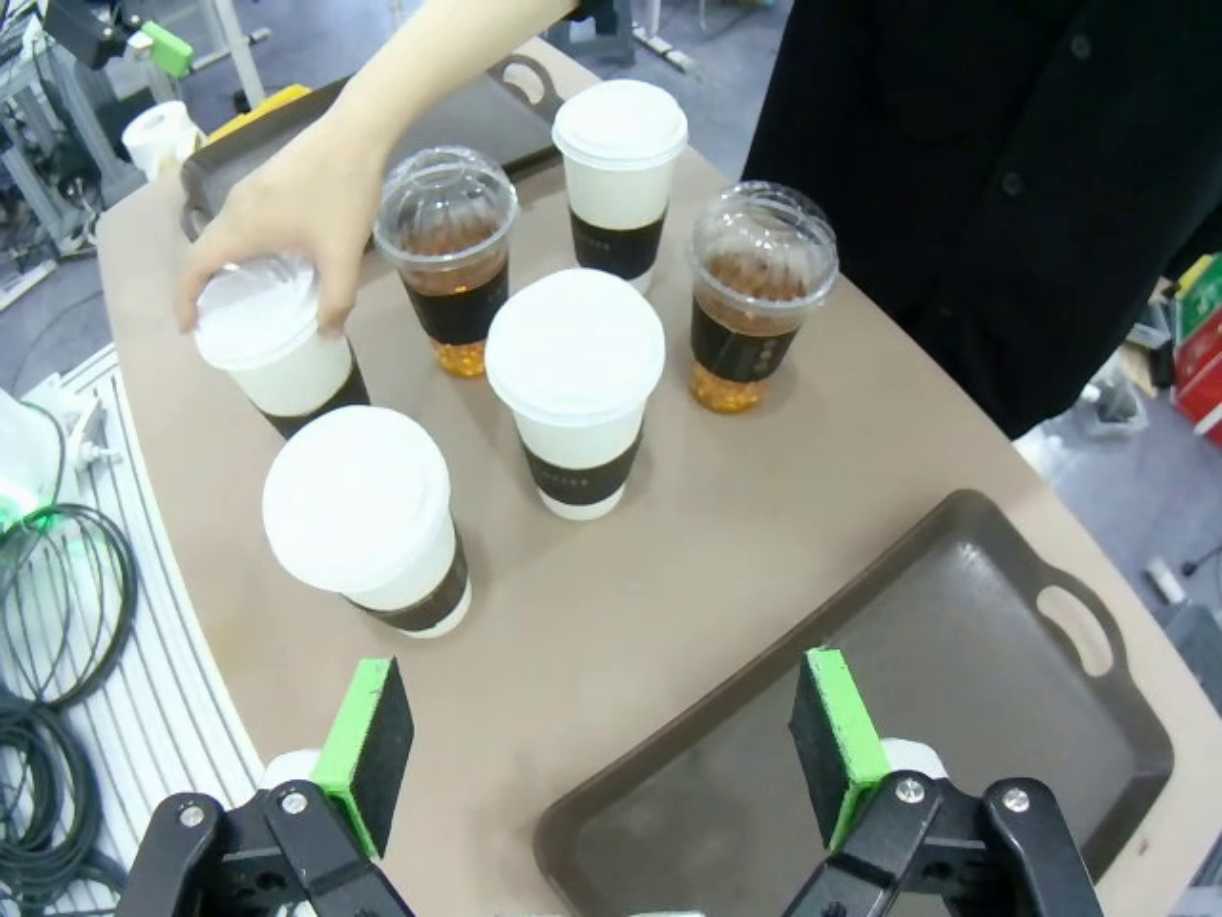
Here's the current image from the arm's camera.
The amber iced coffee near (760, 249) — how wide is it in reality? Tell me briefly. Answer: Close to 7.9 centimetres.
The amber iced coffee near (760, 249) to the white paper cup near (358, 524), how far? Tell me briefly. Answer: Looks like 25.2 centimetres.
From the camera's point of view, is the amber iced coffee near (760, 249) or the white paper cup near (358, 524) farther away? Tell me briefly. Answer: The farther one is the amber iced coffee.
